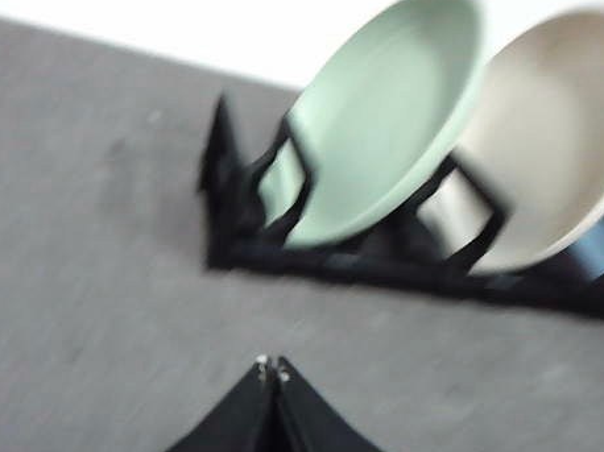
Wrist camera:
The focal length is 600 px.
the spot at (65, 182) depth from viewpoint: 17.2 inches
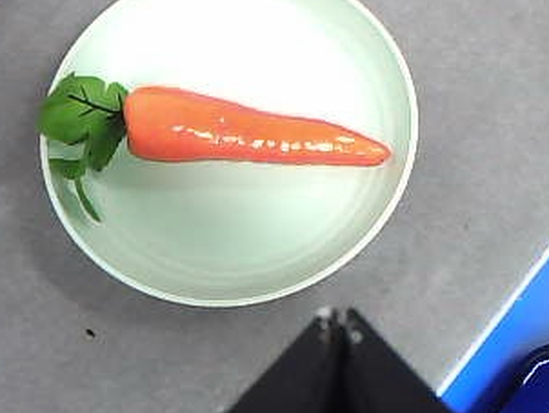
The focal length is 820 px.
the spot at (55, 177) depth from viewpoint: 17.6 inches
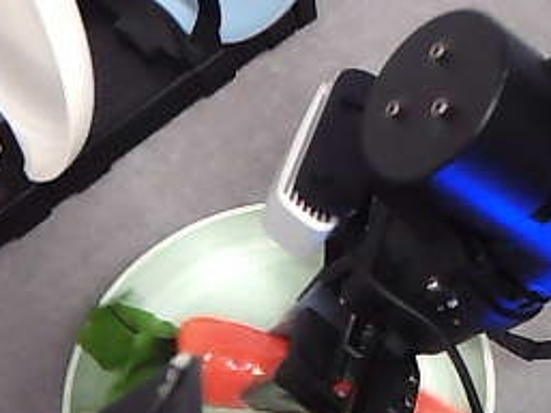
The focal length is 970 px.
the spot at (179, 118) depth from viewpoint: 23.8 inches
